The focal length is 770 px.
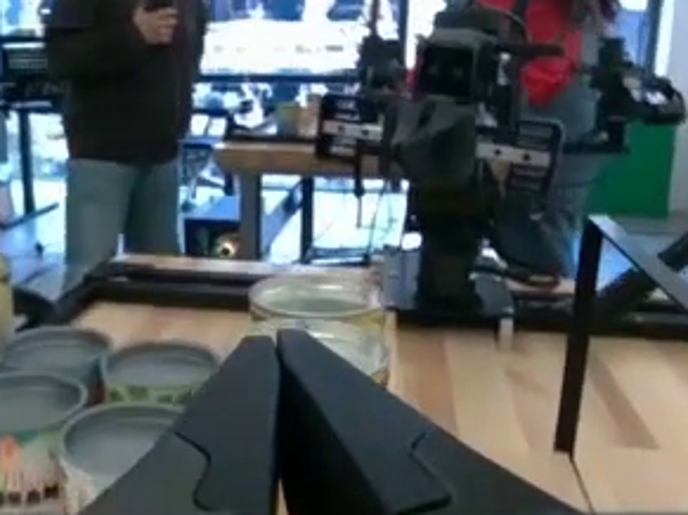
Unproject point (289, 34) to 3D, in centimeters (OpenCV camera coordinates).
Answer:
(-30.9, -123.3, 420.7)

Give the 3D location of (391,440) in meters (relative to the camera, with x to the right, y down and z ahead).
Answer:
(0.004, 0.017, 0.074)

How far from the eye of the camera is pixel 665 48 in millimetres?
4367

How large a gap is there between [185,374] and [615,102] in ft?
6.31

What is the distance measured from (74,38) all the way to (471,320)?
4.349ft

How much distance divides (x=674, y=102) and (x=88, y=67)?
53.92 inches

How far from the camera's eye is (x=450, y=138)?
0.57 metres

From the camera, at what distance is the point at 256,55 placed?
423.0 centimetres

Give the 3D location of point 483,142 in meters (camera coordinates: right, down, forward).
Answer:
(0.103, -0.089, 0.618)

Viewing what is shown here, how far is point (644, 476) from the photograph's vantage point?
21.03 inches

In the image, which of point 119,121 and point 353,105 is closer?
point 353,105

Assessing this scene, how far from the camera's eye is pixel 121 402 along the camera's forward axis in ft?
1.13

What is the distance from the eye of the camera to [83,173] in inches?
73.02

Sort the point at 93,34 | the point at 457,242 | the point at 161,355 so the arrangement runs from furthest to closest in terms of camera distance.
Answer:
the point at 93,34, the point at 457,242, the point at 161,355

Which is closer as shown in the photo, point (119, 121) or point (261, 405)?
point (261, 405)

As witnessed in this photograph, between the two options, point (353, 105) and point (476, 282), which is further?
point (476, 282)

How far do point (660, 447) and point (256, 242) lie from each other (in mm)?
1689

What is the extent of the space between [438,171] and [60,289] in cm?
39.3

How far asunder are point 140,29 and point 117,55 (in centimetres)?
8.2

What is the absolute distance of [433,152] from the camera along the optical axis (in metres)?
0.56

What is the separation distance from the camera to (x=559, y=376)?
0.68 m

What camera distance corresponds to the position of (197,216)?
2828mm

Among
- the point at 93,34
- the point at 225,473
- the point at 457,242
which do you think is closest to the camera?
the point at 225,473
